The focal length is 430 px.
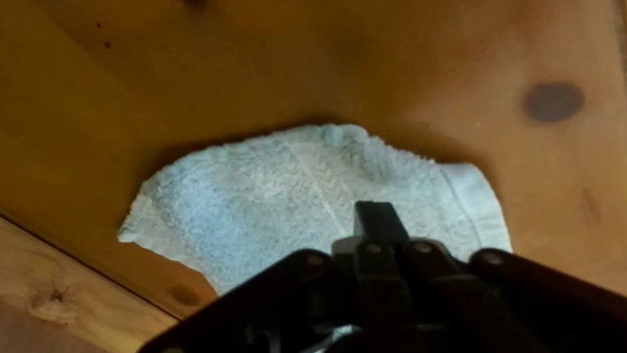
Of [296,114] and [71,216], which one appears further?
[71,216]

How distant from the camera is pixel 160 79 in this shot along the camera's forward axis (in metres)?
0.160

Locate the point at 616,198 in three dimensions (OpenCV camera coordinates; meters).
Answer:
(0.122, 0.009, 0.175)

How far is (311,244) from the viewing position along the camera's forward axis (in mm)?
213

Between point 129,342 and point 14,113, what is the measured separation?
7.31 inches

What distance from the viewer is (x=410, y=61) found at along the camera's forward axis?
0.140 meters

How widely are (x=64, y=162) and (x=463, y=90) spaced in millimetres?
187

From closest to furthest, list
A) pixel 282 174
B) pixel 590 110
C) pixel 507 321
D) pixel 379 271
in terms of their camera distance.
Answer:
pixel 507 321, pixel 379 271, pixel 590 110, pixel 282 174

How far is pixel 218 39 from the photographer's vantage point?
14.3 centimetres

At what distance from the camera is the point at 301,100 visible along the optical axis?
159mm

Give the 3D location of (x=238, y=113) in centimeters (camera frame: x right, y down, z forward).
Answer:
(-3.0, -2.5, 16.8)

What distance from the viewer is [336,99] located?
156 millimetres

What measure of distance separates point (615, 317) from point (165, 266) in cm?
24.8

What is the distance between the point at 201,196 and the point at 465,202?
4.64 inches

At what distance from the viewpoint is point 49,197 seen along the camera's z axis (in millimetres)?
234

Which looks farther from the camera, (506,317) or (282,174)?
(282,174)

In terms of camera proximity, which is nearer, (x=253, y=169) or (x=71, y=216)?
(x=253, y=169)

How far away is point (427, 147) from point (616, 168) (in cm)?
6.9

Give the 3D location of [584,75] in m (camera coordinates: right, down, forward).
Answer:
(0.085, -0.032, 0.136)

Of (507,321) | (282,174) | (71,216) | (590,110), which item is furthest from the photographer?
(71,216)

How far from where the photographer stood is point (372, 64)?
143mm

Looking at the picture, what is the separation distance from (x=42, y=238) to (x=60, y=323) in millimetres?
56

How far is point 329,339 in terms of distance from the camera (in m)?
0.123
